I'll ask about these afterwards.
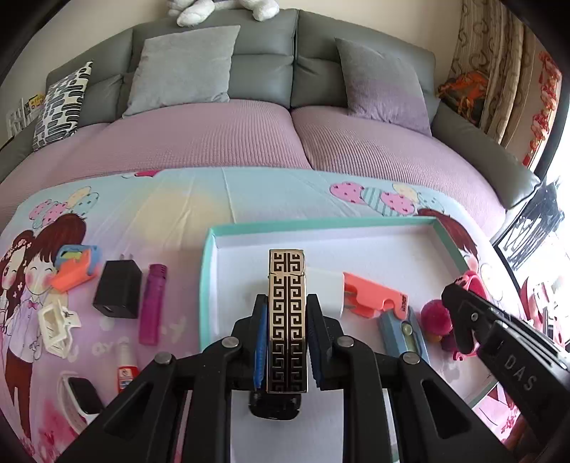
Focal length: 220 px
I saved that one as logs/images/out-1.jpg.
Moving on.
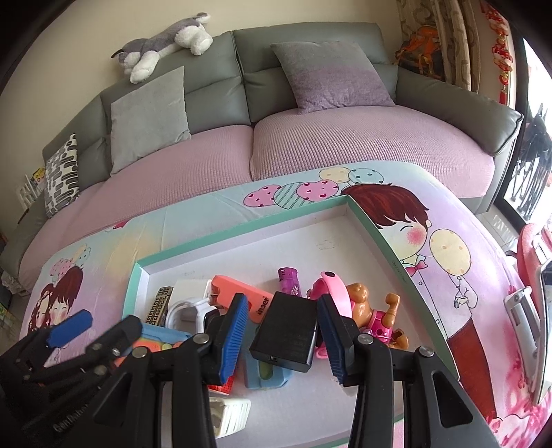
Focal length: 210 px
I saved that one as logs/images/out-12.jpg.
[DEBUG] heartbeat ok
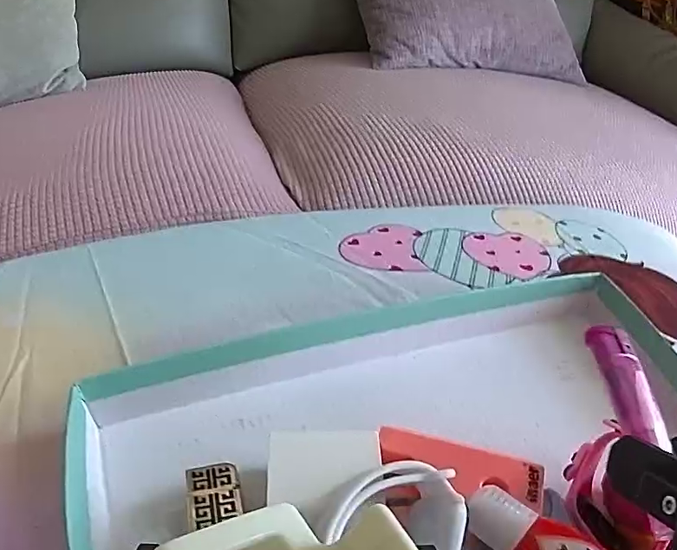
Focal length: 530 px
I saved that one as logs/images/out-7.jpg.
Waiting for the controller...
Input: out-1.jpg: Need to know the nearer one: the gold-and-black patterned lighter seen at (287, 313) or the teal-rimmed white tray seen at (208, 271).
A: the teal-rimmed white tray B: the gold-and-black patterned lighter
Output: B
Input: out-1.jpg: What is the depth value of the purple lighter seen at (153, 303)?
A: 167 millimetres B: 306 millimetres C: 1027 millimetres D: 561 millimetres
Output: A
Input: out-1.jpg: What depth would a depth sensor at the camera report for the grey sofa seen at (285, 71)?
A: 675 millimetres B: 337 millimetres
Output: A
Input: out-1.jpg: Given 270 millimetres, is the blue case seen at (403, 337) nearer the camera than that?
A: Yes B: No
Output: A
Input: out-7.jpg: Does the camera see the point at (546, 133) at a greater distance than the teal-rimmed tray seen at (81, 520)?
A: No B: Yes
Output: B
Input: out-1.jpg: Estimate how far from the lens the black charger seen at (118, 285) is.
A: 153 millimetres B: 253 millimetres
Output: A
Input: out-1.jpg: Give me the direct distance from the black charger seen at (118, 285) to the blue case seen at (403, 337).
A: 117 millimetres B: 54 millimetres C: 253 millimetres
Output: C
